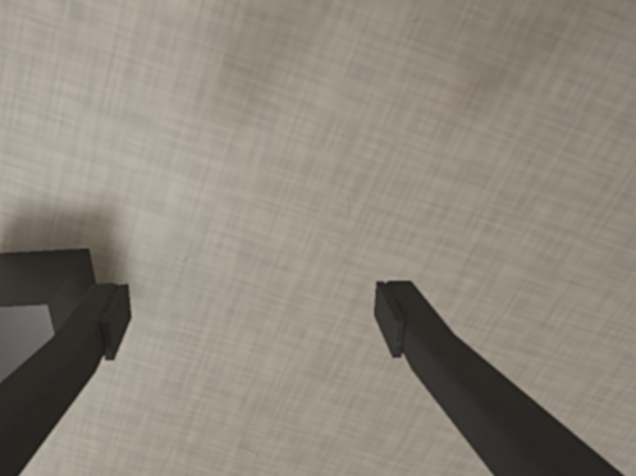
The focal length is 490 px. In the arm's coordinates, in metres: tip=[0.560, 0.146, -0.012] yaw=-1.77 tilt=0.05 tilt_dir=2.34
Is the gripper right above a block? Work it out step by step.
Block: at (7, 314)
Where the gripper would land: (256, 197)
Offset right in the image ≈ -0.088 m
Offset up in the image ≈ -0.028 m
Image right, in the arm's axes = (cos(yaw), sin(yaw)) = (cos(-1.77), sin(-1.77)) = (-0.198, -0.980)
Image up, in the arm's axes = (-sin(yaw), cos(yaw)) = (0.980, -0.198)
Move = offset right × image right + offset up × image up = -0.088 × (-0.198, -0.980) + (-0.028) × (0.980, -0.198) = (-0.010, 0.092) m
Target = tip + move = (0.560, 0.146) + (-0.010, 0.092) = (0.550, 0.238) m
Distance to move = √((-0.010)² + 0.092²) = 0.093 m
Lined up (within 0.02 m)? 0.093 ≥ 0.02, so no
